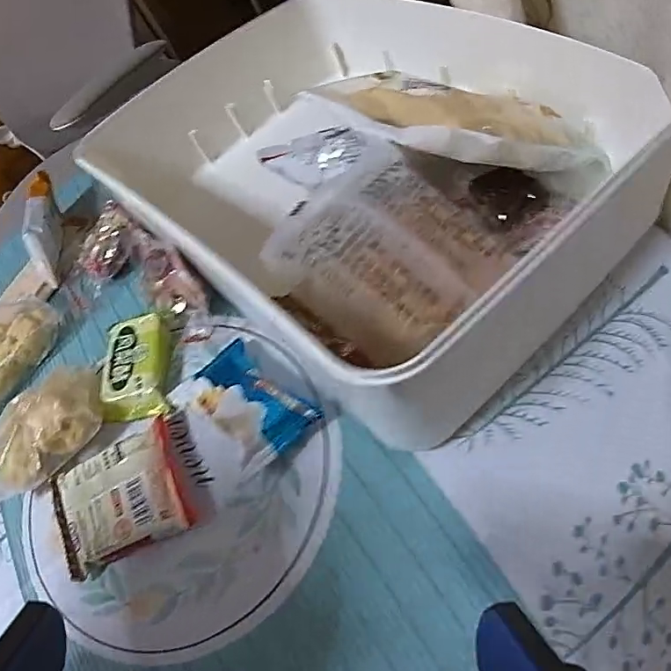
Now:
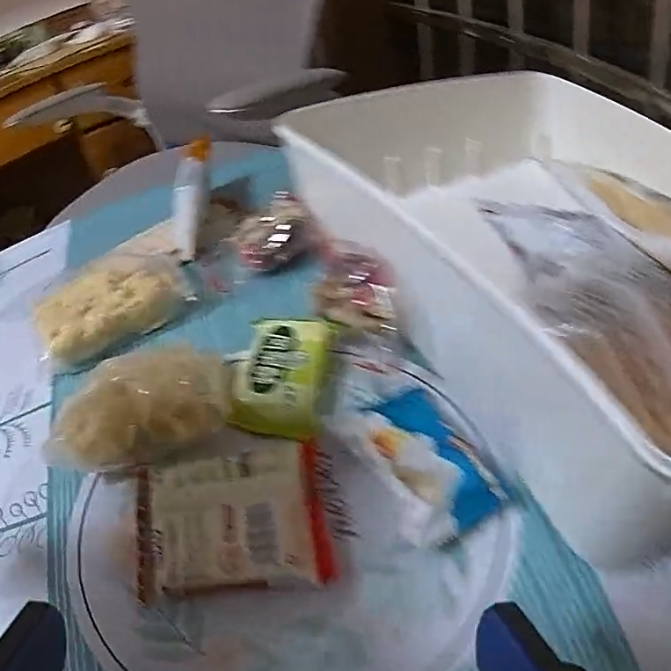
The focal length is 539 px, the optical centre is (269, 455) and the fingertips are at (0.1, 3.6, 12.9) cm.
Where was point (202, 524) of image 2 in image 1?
[99, 508]
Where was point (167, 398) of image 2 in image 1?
[49, 422]
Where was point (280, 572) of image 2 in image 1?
[159, 526]
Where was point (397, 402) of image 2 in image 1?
[220, 361]
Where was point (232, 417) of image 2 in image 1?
[104, 416]
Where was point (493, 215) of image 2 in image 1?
[274, 161]
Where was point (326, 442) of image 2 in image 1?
[175, 413]
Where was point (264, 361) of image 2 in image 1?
[117, 362]
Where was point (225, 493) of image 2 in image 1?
[109, 479]
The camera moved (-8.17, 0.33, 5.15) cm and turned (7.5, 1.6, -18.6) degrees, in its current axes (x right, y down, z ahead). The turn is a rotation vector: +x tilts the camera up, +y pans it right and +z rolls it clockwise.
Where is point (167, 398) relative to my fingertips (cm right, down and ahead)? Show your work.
In image 1: (49, 422)
Lens distortion: too large to triangulate
Estimated depth ≈ 24.4 cm
Right of the camera = (x − centre x) × depth ÷ focal length = (167 − 269) × 24.4 ÷ 539 = -4.6 cm
Down from the camera = (y − centre y) × depth ÷ focal length = (398 − 455) × 24.4 ÷ 539 = -2.6 cm
Offset = (right, down, depth) − fingertips = (-4.6, -2.6, 24.4) − (0.1, 3.6, 12.9) = (-4.7, -6.2, 11.5) cm
Between the fingers? no
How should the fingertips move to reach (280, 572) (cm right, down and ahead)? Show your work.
In image 1: (159, 526)
Lens distortion: small
Corrected for the turn = (159, 526) rotated by (-7.5, -1.6, 18.6) degrees = (112, 556)
Shift in x = 112 − 280 = -168 px
Pixels from centre = 112 − 269 = -157 px
Depth = (focal length × move right − pixels from centre × move ahead) ÷ shift = (539 × (-8.17) − (-157) × 5.15) ÷ (-168) = (-4403.63 − (-808.55)) ÷ (-168) = -3595.08 ÷ (-168) = 21.4 cm
Right of the camera = (x − centre x) × depth ÷ focal length = (280 − 269) × 21.4 ÷ 539 = 0.4 cm
Down from the camera = (y − centre y) × depth ÷ focal length = (572 − 455) × 21.4 ÷ 539 = 4.6 cm
Offset = (right, down, depth) − fingertips = (0.4, 4.6, 21.4) − (0.1, 3.6, 12.9) = (0.3, 1.0, 8.5) cm
Between the fingers? no
